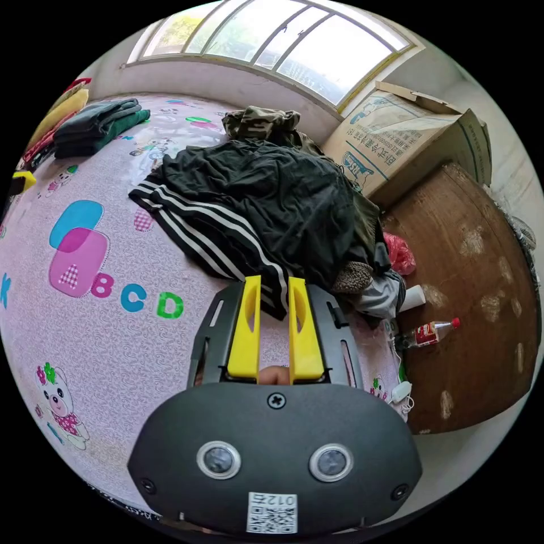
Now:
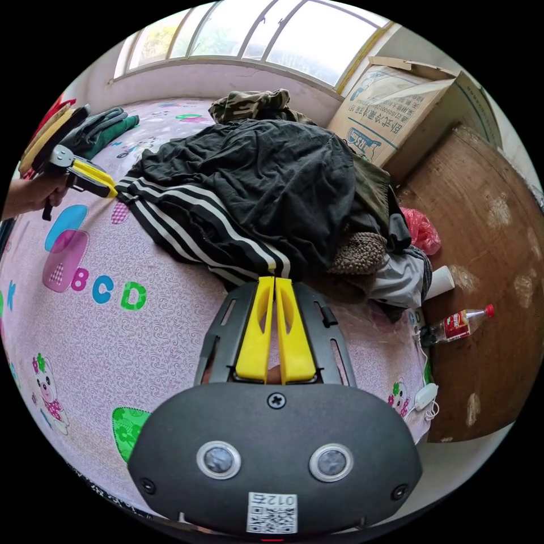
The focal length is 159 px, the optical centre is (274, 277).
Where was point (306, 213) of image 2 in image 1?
[319, 247]
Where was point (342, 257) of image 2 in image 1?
[340, 281]
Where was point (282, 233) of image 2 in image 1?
[302, 263]
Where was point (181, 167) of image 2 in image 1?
[203, 181]
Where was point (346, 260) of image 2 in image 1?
[343, 283]
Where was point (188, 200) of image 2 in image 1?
[222, 223]
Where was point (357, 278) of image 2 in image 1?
[349, 296]
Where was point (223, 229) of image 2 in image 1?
[258, 255]
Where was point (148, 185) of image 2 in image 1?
[172, 194]
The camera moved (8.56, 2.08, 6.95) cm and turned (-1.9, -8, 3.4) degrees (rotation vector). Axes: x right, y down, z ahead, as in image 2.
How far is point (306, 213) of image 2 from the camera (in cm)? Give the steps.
Same point in image 1: (319, 247)
Lens distortion: small
With the camera's turn undone = (319, 247) rotated by (1.9, 8, -3.4) degrees = (342, 236)
Disparity in x = 342 − 306 = 36 px
Pixels from centre = 342 − 274 = 68 px
Depth = (focal length × move right − pixels from centre × move ahead) ÷ disparity = (159 × 8.56 − 68 × 6.95) ÷ 36 = (1361.04 − 472.6) ÷ 36 = 888.44 ÷ 36 = 24.7 cm
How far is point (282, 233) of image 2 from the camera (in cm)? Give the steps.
Same point in image 1: (302, 263)
Lens distortion: small
With the camera's turn undone = (302, 263) rotated by (1.9, 8, -3.4) degrees = (325, 255)
Disparity in x = 325 − 282 = 43 px
Pixels from centre = 325 − 274 = 51 px
Depth = (focal length × move right − pixels from centre × move ahead) ÷ disparity = (159 × 8.56 − 51 × 6.95) ÷ 43 = (1361.04 − 354.45) ÷ 43 = 1006.59 ÷ 43 = 23.4 cm
